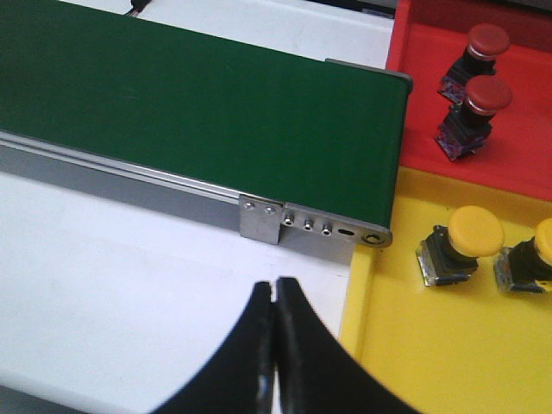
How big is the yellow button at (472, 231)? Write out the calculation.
Actual span ≈ 3.6 cm
Edge pixels: (448, 231), (503, 231)
Span in pixels = 503 - 448 = 55 px
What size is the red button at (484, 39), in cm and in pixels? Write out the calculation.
Actual span ≈ 3.5 cm
Edge pixels: (468, 39), (509, 39)
Span in pixels = 509 - 468 = 41 px
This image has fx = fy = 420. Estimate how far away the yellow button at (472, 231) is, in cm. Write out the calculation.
Distance from the camera = focal length * actual span / span in pixels = 420 * 3.6 / 55 = 27.5 cm
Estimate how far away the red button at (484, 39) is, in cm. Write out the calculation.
Distance from the camera = focal length * actual span / span in pixels = 420 * 3.5 / 41 = 35.9 cm
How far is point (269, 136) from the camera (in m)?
0.33
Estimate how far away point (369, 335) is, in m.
0.32
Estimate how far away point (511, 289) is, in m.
0.33
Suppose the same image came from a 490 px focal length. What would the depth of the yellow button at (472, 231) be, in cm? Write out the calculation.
Distance from the camera = focal length * actual span / span in pixels = 490 * 3.6 / 55 = 32.1 cm
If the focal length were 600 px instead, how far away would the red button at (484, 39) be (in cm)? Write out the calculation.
Distance from the camera = focal length * actual span / span in pixels = 600 * 3.5 / 41 = 51.2 cm
